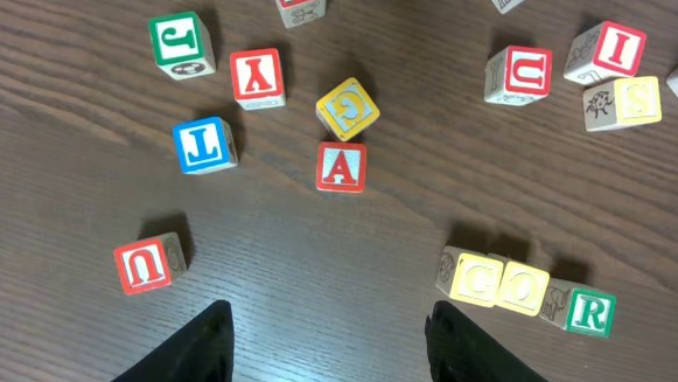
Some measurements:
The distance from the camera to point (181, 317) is 0.260 m.
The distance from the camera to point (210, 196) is 0.260 m.
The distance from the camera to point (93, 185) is 0.254 m.
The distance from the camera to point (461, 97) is 0.271 m.
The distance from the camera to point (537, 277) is 0.245 m.
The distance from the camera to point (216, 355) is 0.083 m.
